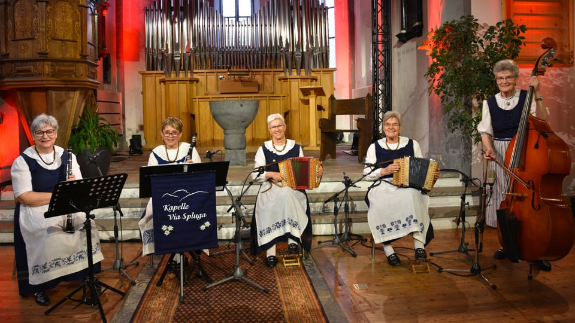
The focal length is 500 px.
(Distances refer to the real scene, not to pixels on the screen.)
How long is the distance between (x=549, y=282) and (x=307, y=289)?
79.6 inches

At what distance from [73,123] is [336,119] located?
8.35m

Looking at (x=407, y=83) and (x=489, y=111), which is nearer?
(x=489, y=111)

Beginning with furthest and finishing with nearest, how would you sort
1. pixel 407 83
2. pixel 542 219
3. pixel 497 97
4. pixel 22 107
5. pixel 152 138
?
pixel 152 138, pixel 407 83, pixel 22 107, pixel 497 97, pixel 542 219

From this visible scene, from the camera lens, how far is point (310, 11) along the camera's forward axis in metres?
12.3

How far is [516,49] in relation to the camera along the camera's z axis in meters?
6.02

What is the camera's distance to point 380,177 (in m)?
4.77

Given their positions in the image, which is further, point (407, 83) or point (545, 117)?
point (407, 83)

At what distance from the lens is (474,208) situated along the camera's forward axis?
20.9ft

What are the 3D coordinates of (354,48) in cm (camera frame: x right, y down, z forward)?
(181, -307, 1343)

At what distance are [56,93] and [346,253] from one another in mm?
4677

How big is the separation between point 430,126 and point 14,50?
19.8ft

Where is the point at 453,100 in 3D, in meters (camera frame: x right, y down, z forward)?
(2.20, -0.81, 6.57)

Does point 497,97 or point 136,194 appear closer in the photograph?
point 497,97

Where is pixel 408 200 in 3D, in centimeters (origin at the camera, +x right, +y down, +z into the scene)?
(111, 36, 455)

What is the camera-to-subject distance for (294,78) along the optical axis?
1173cm

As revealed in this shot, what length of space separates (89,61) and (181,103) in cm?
456

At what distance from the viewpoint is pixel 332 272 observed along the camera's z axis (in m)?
4.50

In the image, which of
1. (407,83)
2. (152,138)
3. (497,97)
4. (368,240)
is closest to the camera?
(497,97)

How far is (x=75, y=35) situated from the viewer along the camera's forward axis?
23.0 ft

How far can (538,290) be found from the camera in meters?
3.95

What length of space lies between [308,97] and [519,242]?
26.2 feet

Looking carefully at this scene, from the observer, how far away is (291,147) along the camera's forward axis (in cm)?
489
